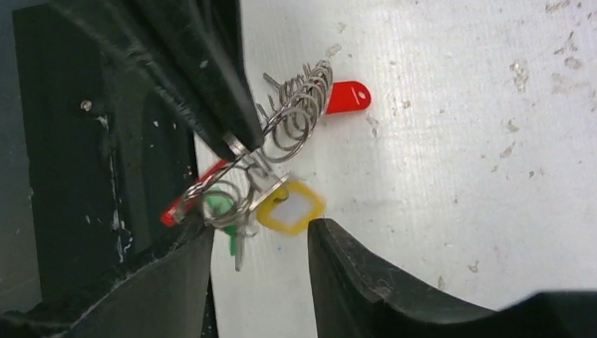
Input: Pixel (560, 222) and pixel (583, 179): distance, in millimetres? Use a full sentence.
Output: The distance separating pixel (560, 222) and pixel (583, 179) is roughly 31mm.
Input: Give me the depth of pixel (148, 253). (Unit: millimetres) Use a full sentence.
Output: Pixel (148, 253) is at a depth of 103mm.
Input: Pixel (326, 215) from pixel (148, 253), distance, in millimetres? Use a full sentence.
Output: The distance separating pixel (326, 215) and pixel (148, 253) is roughly 208mm.
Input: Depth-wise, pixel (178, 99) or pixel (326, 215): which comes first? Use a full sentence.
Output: Between pixel (178, 99) and pixel (326, 215), the lens is nearest to pixel (178, 99).
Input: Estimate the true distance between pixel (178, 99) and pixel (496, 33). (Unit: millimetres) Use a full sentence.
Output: The distance of pixel (178, 99) from pixel (496, 33) is about 250mm.
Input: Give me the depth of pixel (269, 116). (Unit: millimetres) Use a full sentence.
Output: Pixel (269, 116) appears at a camera distance of 308mm.
